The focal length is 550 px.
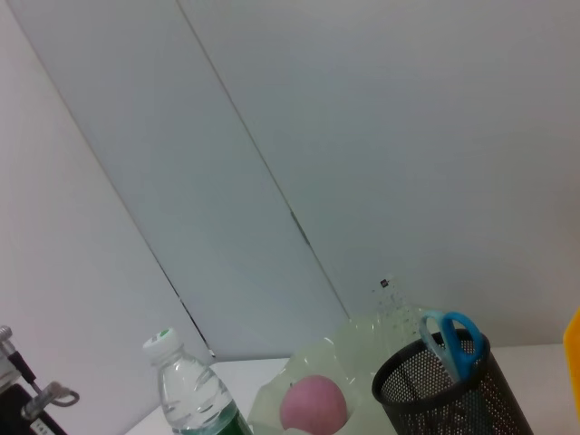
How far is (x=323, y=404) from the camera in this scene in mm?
527

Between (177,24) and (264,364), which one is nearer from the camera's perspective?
(177,24)

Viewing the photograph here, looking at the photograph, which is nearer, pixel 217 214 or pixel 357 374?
pixel 357 374

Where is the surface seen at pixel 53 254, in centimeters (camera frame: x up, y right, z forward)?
(-5.6, -38.6, 87.8)

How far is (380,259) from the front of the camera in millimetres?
604

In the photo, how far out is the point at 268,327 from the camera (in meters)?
0.832

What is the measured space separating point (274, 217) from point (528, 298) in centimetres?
32.0

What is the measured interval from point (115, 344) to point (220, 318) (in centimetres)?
17.6

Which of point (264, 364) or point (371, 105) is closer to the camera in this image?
point (371, 105)

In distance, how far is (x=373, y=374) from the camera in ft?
2.019

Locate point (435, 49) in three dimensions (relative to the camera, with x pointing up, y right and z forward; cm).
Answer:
(13.8, 11.3, 44.9)

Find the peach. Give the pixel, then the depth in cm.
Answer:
[312,404], 52.6 cm

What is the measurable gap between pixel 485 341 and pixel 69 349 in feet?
2.337

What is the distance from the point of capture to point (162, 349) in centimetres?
49.1

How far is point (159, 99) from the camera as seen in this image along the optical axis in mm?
749

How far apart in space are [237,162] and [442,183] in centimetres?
28.7

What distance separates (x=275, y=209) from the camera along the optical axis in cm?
69.0

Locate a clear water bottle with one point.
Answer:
(192,391)

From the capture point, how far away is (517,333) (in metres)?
0.527
